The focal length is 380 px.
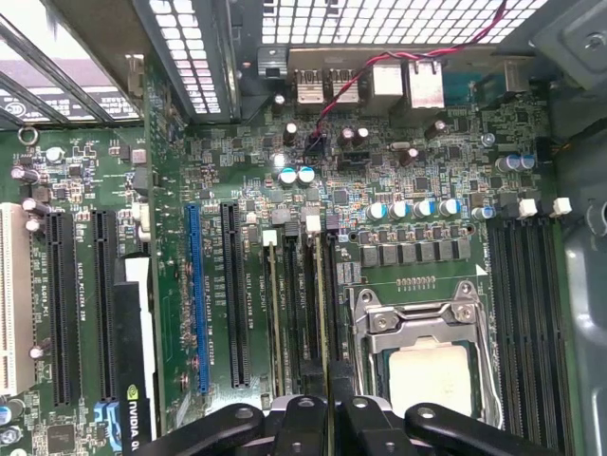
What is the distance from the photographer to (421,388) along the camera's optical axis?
19.1 centimetres

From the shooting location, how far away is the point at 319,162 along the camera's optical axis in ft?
0.653

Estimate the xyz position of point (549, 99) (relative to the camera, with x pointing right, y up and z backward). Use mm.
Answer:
(144, 78, -216)

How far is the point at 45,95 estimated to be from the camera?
0.155 meters

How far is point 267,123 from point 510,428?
209mm

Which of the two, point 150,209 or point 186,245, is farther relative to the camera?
point 186,245

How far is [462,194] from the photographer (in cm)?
20.7

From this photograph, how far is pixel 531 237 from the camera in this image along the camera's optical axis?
20.6cm

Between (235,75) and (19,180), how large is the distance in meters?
0.114

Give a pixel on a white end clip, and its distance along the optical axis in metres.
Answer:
(313, 224), 0.177 metres

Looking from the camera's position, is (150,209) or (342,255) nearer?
(150,209)

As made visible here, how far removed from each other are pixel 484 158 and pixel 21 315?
0.248 m

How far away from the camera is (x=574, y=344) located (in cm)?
21.0

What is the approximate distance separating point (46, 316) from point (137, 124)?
4.06 inches

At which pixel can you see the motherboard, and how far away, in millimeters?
(398, 162), 204 millimeters

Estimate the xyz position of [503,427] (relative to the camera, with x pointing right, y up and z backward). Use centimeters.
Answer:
(10.9, -10.5, -20.1)

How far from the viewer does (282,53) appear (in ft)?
0.545

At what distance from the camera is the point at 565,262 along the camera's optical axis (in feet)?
0.703

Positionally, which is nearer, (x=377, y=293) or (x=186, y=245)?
(x=186, y=245)
